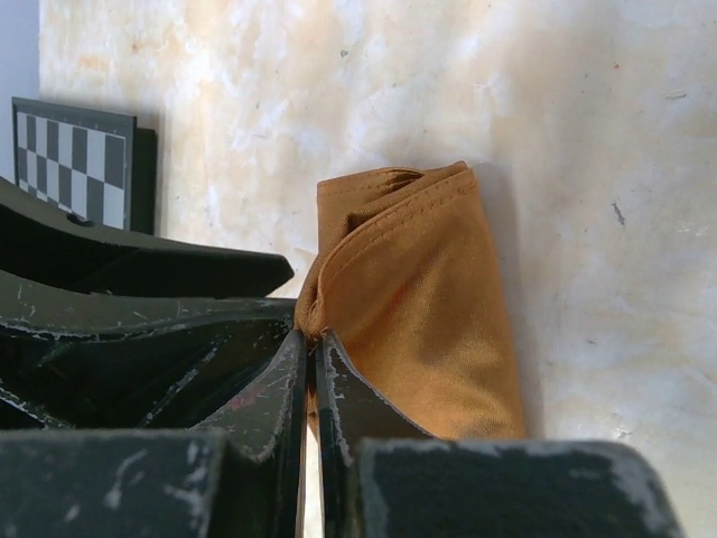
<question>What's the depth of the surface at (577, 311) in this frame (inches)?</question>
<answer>6.1 inches</answer>
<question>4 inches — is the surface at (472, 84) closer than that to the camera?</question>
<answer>No</answer>
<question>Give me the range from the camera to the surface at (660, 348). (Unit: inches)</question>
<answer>5.6 inches</answer>
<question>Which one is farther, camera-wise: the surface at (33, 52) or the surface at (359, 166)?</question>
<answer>The surface at (33, 52)</answer>
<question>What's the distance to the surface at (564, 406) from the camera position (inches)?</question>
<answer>6.3 inches</answer>
